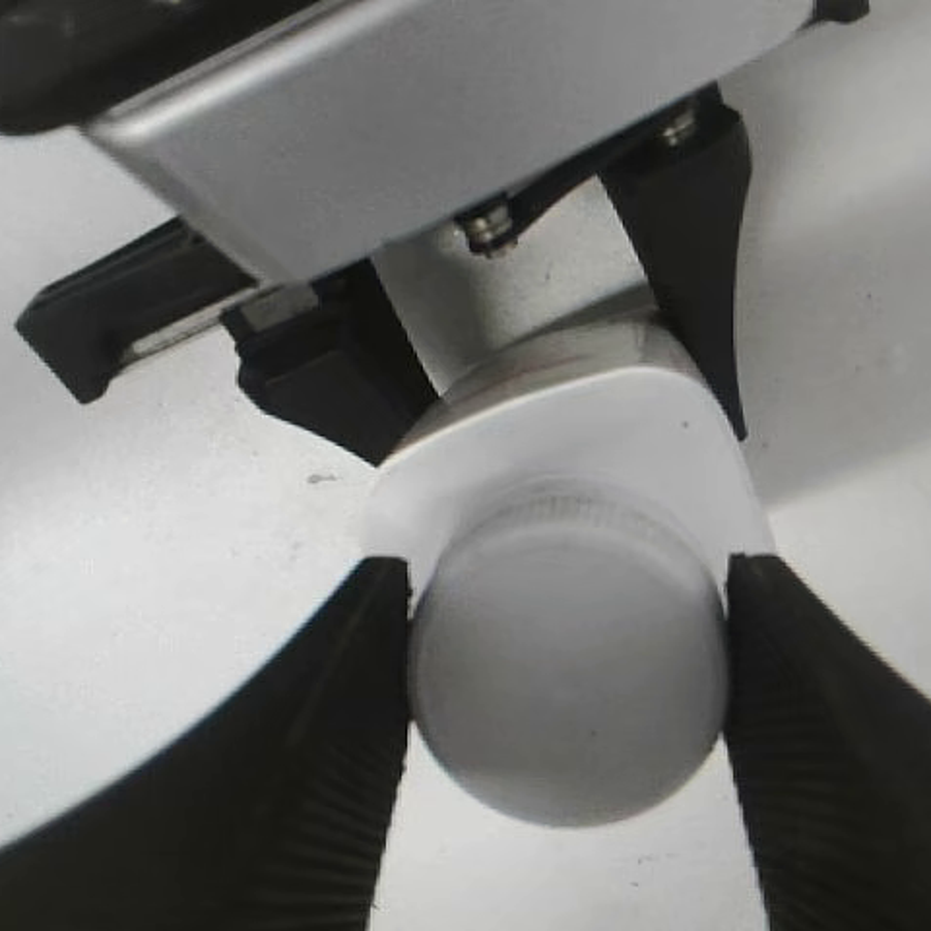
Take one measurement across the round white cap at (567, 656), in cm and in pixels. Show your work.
True span ~ 3.5 cm
Edge pixels: (412, 656), (726, 656)
Span in the image = 726 - 412 = 314 px
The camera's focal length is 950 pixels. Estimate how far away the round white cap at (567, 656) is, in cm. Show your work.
Depth = focal length * true span / span in the image = 950 * 3.5 / 314 = 10.6 cm
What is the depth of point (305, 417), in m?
0.174
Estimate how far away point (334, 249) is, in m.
0.095
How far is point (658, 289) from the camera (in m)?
0.187
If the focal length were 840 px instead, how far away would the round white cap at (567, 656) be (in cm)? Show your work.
Depth = focal length * true span / span in the image = 840 * 3.5 / 314 = 9.4 cm
